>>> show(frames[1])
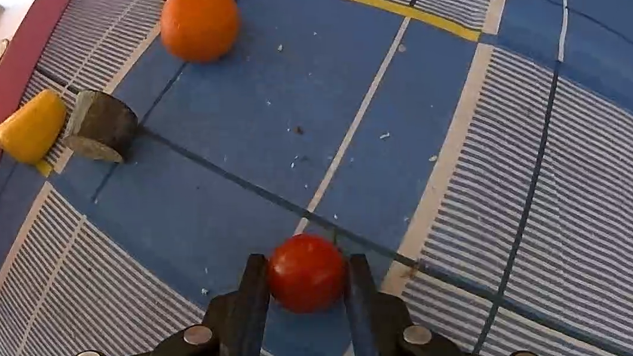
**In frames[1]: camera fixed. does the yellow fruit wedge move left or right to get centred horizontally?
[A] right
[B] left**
[A] right

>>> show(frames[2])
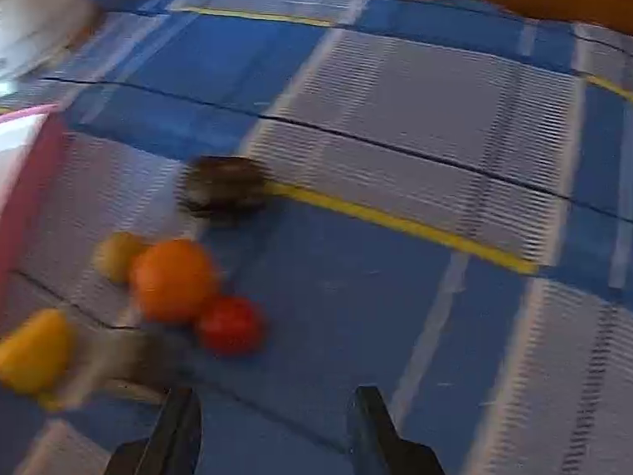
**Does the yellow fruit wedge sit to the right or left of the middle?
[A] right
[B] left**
[B] left

